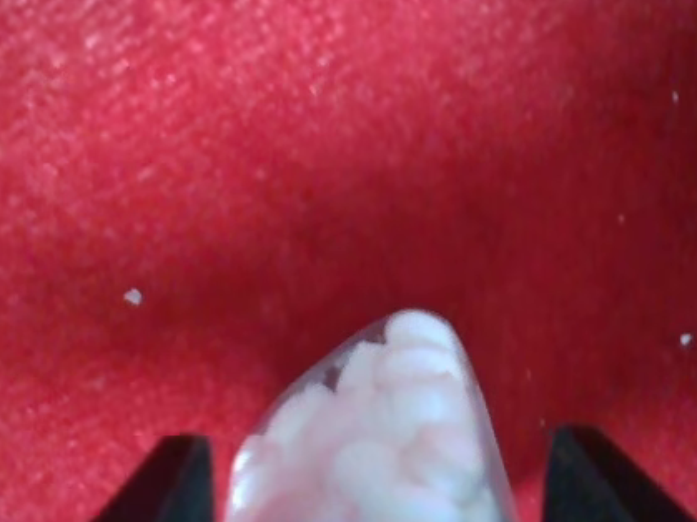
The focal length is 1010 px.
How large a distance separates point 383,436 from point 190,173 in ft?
0.14

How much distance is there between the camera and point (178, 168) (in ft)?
0.42

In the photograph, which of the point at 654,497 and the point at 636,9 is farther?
the point at 636,9

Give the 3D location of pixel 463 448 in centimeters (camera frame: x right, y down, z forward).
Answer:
(1.3, 2.2, 11.7)

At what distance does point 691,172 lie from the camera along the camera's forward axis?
13.9 centimetres

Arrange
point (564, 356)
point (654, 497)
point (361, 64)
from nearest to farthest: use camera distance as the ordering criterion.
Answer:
1. point (654, 497)
2. point (361, 64)
3. point (564, 356)

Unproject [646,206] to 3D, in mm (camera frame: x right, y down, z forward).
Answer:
(41, -8, 141)

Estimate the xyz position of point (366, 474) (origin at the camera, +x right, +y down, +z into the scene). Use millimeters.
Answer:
(2, 24, 113)

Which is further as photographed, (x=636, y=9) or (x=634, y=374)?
(x=634, y=374)

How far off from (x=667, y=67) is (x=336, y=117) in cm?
4.4

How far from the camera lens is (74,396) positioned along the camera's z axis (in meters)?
0.14

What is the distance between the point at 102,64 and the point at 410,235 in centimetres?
4.6

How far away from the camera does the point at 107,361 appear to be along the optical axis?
5.46 inches

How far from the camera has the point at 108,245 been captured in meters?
0.13

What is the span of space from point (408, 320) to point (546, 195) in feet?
0.08

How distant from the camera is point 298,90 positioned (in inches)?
5.03

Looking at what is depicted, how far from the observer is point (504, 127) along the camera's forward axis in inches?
5.25

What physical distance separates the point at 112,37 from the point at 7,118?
16mm

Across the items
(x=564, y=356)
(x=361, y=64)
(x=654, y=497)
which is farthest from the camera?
(x=564, y=356)

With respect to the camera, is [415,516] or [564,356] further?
[564,356]

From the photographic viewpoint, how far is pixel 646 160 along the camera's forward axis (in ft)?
0.45

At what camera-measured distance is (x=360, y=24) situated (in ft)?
0.41
